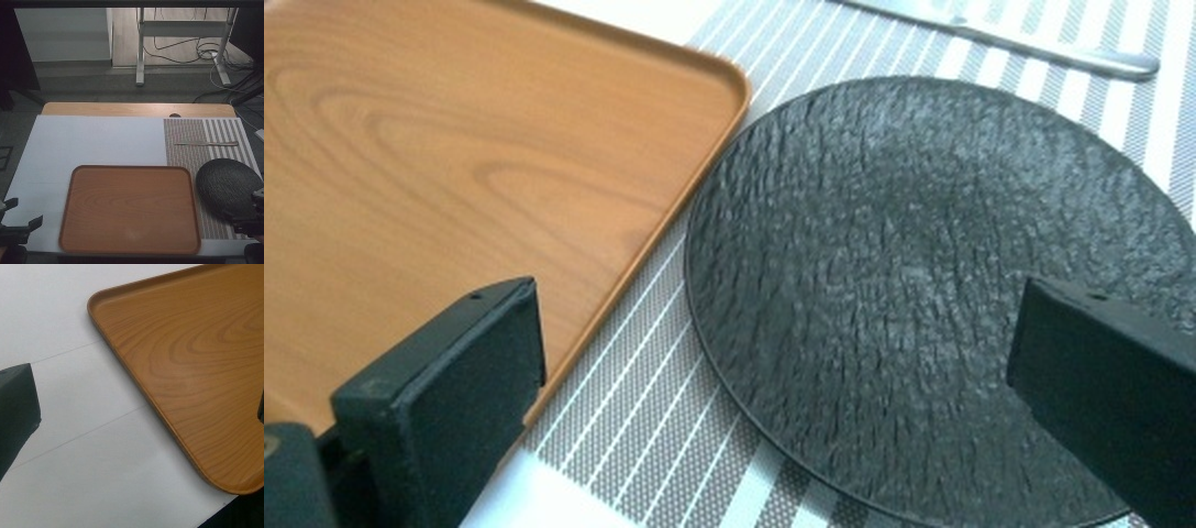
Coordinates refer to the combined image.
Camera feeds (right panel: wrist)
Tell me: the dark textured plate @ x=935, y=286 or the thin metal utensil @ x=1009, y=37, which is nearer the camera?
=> dark textured plate
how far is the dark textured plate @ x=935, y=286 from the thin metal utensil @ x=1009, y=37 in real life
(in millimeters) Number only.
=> 188
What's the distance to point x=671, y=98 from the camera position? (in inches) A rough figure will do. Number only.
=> 11
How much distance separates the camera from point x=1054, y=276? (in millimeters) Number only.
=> 205
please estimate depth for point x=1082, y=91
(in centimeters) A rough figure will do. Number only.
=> 27
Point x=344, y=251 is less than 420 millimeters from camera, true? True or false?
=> true
